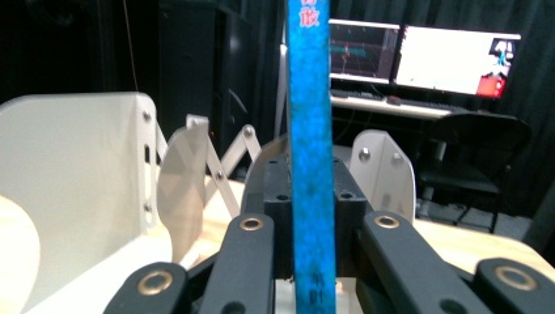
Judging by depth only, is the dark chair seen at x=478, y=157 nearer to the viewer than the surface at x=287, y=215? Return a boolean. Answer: False
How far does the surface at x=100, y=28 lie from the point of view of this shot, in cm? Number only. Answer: 127.4
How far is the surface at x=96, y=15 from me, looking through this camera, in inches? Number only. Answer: 49.8
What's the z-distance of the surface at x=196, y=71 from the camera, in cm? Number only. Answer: 158.0
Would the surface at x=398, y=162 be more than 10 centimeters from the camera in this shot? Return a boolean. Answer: True
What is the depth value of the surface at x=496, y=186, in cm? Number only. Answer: 145.7
